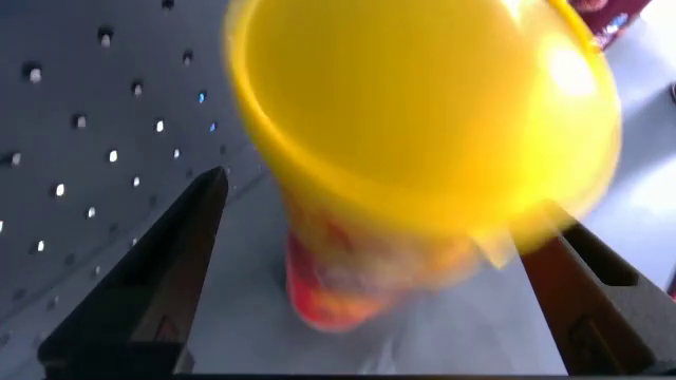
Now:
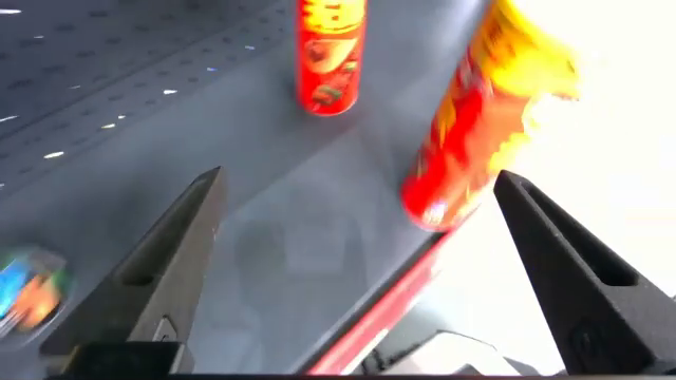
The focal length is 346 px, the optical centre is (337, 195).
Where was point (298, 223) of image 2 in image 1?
out of view
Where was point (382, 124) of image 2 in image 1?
[417, 336]
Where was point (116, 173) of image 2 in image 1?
out of view
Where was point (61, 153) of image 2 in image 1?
out of view
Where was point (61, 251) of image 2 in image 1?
out of view
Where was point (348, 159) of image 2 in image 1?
out of view
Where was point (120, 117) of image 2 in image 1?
out of view
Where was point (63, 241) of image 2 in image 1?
out of view
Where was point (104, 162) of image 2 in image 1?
out of view
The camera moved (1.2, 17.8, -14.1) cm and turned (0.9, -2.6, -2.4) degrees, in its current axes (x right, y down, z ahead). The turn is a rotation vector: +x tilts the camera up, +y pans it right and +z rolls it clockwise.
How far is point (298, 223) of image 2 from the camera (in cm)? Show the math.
In image 1: out of view, so can't triangulate
Estimated depth ~ 31.3 cm
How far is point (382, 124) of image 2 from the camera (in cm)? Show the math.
In image 1: (417, 336)
Lens distortion: small
With the camera's turn undone = (417, 336) rotated by (-0.9, 2.6, 2.4) degrees = (428, 348)
Shift in y = 348 - 124 = 224 px
Pixels from centre = 348 - 195 = 153 px
Depth = (focal length * move down - pixels from centre * move ahead) / shift = (346 * 17.8 - 153 * (-14.1)) / 224 = (6158.8 - (-2157.3)) / 224 = 8316.1 / 224 = 37.1 cm
